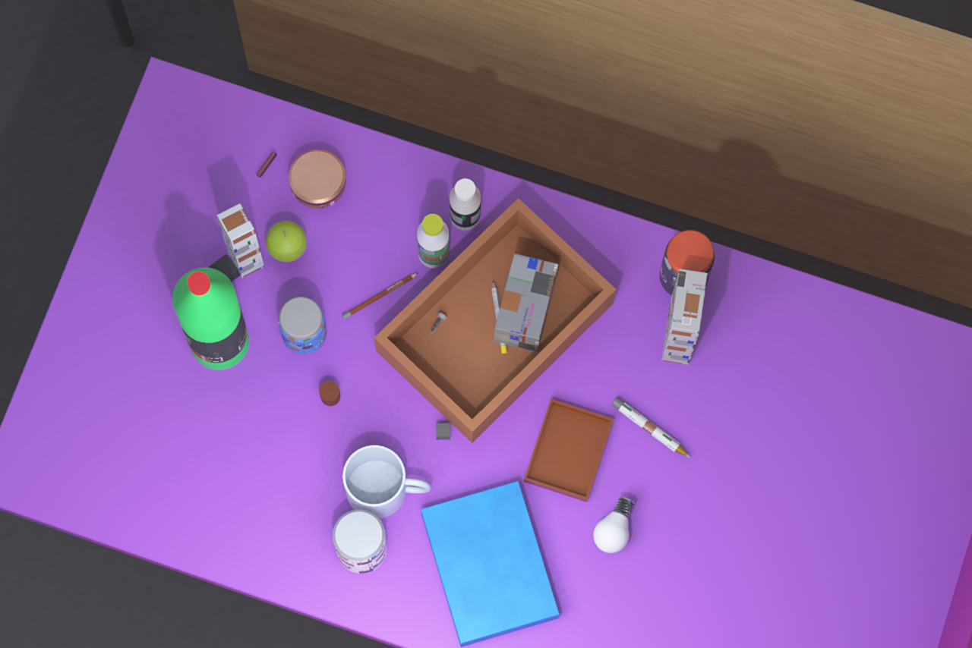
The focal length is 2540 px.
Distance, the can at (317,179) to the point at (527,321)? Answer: Around 0.39 metres
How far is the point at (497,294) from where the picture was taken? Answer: Around 3.77 metres
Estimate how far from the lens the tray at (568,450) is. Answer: Around 3.71 metres
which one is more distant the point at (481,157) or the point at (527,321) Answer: The point at (481,157)
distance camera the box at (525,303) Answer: Around 3.69 metres
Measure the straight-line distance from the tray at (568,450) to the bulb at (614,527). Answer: Around 0.15 metres
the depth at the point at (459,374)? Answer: Around 3.74 metres
